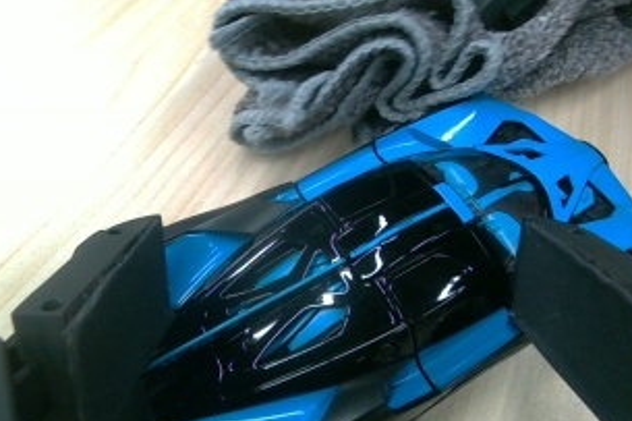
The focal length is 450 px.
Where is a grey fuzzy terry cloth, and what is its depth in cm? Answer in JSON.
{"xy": [355, 44], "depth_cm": 13.5}
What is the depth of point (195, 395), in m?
0.085
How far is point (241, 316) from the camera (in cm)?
9.7
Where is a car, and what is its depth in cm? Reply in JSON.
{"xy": [340, 293], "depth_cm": 9.9}
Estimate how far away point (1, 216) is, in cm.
14.5
